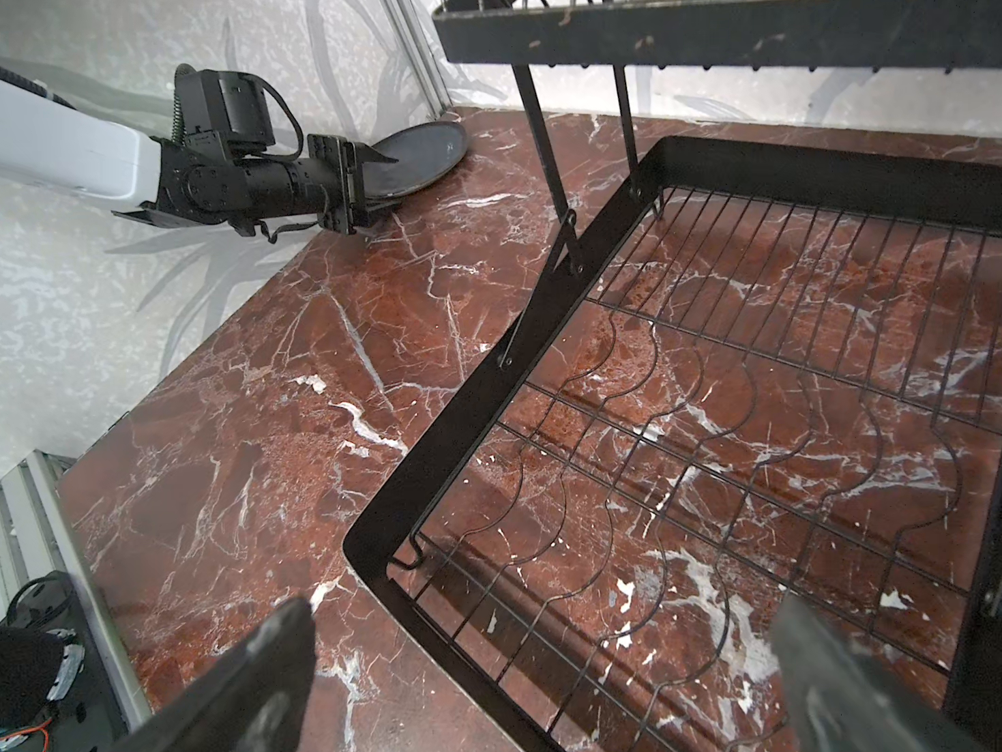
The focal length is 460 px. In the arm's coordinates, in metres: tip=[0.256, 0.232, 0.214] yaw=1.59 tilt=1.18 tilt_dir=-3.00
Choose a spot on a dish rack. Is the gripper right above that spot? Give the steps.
Dish rack: pixel (762, 405)
Where the gripper would land: (657, 714)
Gap right in the image ~ 0.098 m
Gap up in the image ~ 0.163 m
Image right, in the arm's axes = (cos(yaw), sin(yaw)) = (cos(1.59), sin(1.59)) = (-0.019, 1.000)
Image up, in the arm's axes = (-sin(yaw), cos(yaw)) = (-1.000, -0.019)
Move = gap right * image right + gap up * image up = 0.098 * (-0.019, 1.000) + 0.163 * (-1.000, -0.019) = (-0.165, 0.095) m
New position = tip + move = (0.256, 0.232) + (-0.165, 0.095) = (0.091, 0.327) m
Length of the move = sqrt((-0.165)**2 + 0.095**2) = 0.190 m
Lined up (within 0.02 m)? 0.190 >= 0.02, so no
